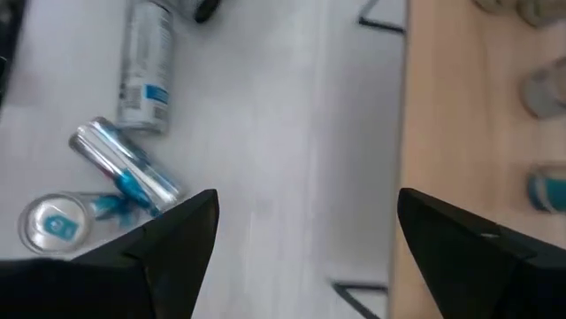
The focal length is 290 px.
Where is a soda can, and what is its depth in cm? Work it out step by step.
Location: (146, 184)
Edge pixels: (113, 182), (141, 149)
Apparent size = √((141 − 113)² + (182 − 149)²) = 43 px
Real size ≈ 4.8 cm
Depth = focal length × real size / apparent size = 290 × 4.8 / 43 = 32.4 cm
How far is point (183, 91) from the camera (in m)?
0.397
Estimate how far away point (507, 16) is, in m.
0.319
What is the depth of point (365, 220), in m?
0.417
